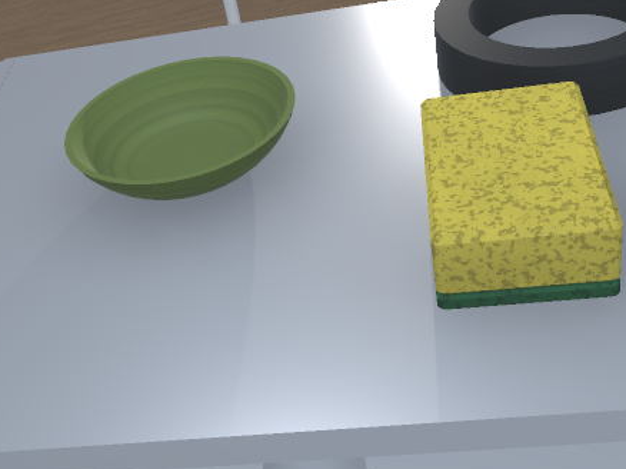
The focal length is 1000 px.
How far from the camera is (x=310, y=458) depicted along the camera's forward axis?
0.308m

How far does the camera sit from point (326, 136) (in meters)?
0.430

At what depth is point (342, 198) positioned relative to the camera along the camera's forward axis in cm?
39.3

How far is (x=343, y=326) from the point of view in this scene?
0.335 m

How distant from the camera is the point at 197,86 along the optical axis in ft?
1.485
